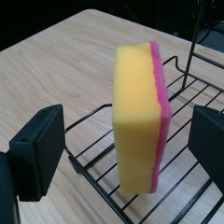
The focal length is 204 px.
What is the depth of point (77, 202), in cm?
21.5
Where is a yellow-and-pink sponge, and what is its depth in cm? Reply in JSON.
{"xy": [140, 117], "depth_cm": 9.8}
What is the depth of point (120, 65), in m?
0.125
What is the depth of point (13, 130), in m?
0.292
